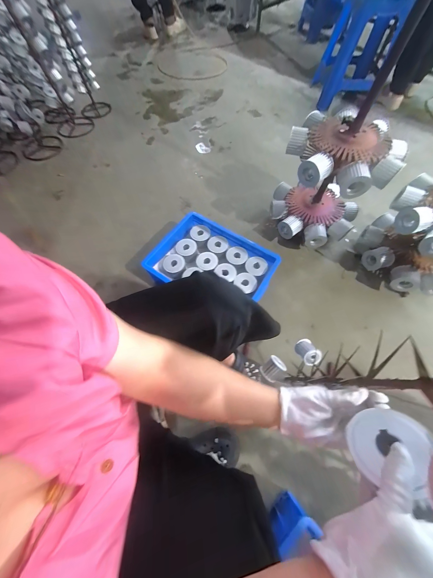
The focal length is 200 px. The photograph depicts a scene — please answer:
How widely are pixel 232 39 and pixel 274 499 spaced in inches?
119.30

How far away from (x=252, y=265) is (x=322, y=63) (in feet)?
5.125

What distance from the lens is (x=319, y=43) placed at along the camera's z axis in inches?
60.10

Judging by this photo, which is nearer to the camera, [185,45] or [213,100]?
[213,100]

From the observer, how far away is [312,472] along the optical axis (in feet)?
1.797

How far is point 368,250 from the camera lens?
0.750 m

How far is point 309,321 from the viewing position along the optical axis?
28.79 inches

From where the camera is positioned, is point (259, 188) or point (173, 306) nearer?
point (173, 306)

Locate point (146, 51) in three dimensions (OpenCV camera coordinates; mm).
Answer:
(-577, -1959, 1636)

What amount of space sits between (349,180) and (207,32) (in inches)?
90.29

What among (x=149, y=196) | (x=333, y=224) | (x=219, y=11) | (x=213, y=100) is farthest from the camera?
(x=219, y=11)

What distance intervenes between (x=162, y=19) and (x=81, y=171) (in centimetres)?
174.6

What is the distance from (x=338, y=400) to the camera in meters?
0.276

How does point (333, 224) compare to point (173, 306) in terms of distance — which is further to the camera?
point (333, 224)

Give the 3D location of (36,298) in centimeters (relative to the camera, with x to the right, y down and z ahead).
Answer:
(-12.5, 0.6, 13.8)

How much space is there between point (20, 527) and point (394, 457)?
33.6 cm

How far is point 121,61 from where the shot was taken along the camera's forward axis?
5.678 feet

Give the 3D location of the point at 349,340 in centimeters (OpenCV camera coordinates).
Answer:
(46.2, 17.7, 68.9)

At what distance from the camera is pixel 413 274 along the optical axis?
675 mm

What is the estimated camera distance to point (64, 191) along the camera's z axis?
104.8 centimetres

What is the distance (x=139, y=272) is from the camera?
0.863m

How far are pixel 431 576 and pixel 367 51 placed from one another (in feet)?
6.679

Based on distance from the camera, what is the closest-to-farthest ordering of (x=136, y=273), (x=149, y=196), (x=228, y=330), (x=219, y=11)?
(x=228, y=330)
(x=136, y=273)
(x=149, y=196)
(x=219, y=11)
